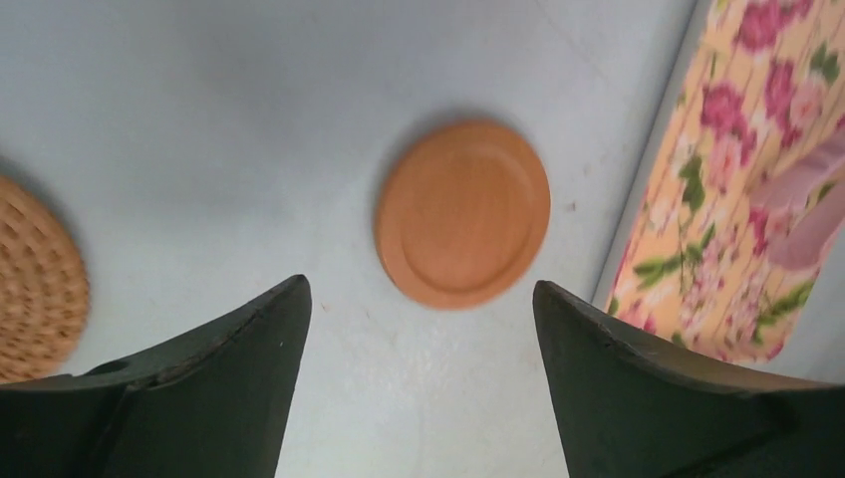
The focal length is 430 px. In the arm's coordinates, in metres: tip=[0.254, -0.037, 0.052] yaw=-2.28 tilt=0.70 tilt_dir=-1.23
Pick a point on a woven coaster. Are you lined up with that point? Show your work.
Woven coaster: at (42, 269)
Where the gripper would land, going straight down: (382, 255)
Error right in the picture ≈ -0.117 m
Error up in the picture ≈ 0.012 m (as if seen from straight overhead; perspective puts the point's pixel below the landing spot)
Picture right, in the arm's axes = (cos(yaw), sin(yaw)) = (cos(-2.28), sin(-2.28)) = (-0.651, -0.759)
Picture up, in the arm's axes = (-sin(yaw), cos(yaw)) = (0.759, -0.651)
Move = error right * picture right + error up * picture up = -0.117 * (-0.651, -0.759) + 0.012 * (0.759, -0.651) = (0.085, 0.081) m
Goal = tip + move = (0.254, -0.037) + (0.085, 0.081) = (0.339, 0.044) m
Distance to move = sqrt(0.085^2 + 0.081^2) = 0.117 m
Lined up (within 0.02 m)? 0.117 >= 0.02, so no
